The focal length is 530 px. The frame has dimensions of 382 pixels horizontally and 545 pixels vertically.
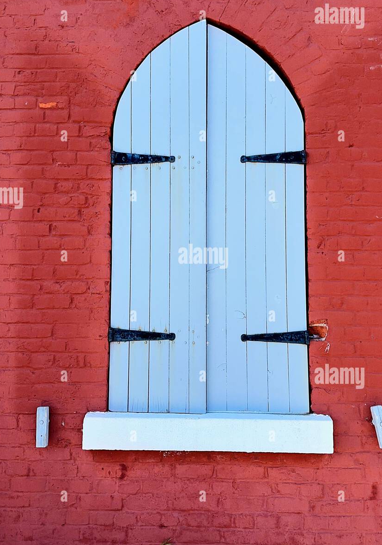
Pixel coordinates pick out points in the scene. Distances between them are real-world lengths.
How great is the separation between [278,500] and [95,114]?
2347 mm

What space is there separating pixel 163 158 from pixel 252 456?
67.4 inches

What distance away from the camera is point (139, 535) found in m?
2.79

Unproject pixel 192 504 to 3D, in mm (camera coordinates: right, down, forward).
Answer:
(8, 1225, 2787)

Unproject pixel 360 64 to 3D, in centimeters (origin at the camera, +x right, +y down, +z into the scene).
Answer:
(96, -117, 298)

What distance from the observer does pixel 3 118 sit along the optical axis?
3062 mm

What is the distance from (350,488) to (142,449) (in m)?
1.11

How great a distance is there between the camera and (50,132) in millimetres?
3042

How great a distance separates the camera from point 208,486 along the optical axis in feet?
9.16

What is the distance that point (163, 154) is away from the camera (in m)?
3.04

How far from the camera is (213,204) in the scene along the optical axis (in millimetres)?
3020

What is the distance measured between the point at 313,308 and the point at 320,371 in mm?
343

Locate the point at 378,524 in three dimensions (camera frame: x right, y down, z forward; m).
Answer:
(0.98, 1.31, 2.72)

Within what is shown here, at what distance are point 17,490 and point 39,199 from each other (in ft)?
5.22

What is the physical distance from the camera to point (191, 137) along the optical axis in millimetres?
3034

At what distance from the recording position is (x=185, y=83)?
10.0 feet

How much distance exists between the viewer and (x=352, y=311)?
2.86 meters

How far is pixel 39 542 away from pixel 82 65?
2.64 metres
